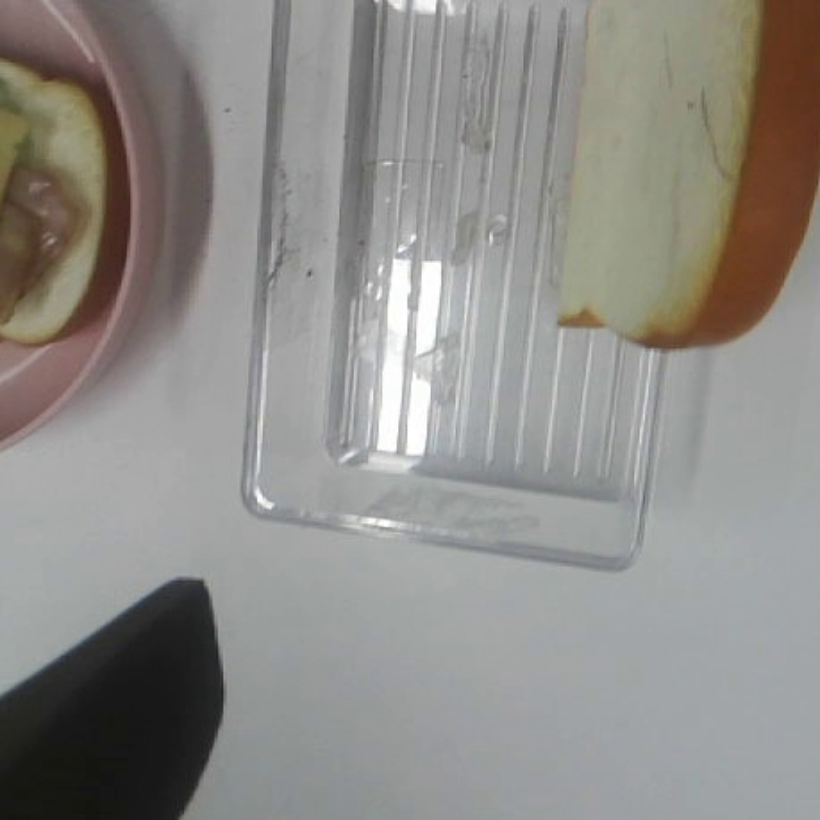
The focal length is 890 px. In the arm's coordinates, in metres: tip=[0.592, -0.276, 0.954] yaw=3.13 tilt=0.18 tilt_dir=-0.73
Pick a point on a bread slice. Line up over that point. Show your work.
Bread slice: at (710, 93)
Where the gripper would land: (596, 344)
Error right in the image ≈ 0.027 m
Error up in the image ≈ 0.077 m
Image right, in the arm's axes = (cos(yaw), sin(yaw)) = (cos(3.13), sin(3.13)) = (-1.000, 0.012)
Image up, in the arm's axes = (-sin(yaw), cos(yaw)) = (-0.012, -1.000)
Move = error right × image right + error up × image up = 0.027 × (-1.000, 0.012) + 0.077 × (-0.012, -1.000) = (-0.028, -0.077) m
Target = tip + move = (0.592, -0.276) + (-0.028, -0.077) = (0.564, -0.353) m
Distance to move = √((-0.028)² + (-0.077)²) = 0.082 m
Already lined up (within 0.02 m)? 0.082 ≥ 0.02, so no
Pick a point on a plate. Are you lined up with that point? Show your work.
Plate: at (15, 388)
Where the gripper would land: (596, 344)
Error right in the image ≈ -0.224 m
Error up in the image ≈ -0.025 m
Image right, in the arm's axes = (cos(yaw), sin(yaw)) = (cos(3.13), sin(3.13)) = (-1.000, 0.012)
Image up, in the arm's axes = (-sin(yaw), cos(yaw)) = (-0.012, -1.000)
Move = error right × image right + error up × image up = -0.224 × (-1.000, 0.012) + (-0.025) × (-0.012, -1.000) = (0.224, 0.022) m
Target = tip + move = (0.592, -0.276) + (0.224, 0.022) = (0.816, -0.254) m
Distance to move = √(0.224² + 0.022²) = 0.225 m
Lined up (within 0.02 m)? 0.225 ≥ 0.02, so no
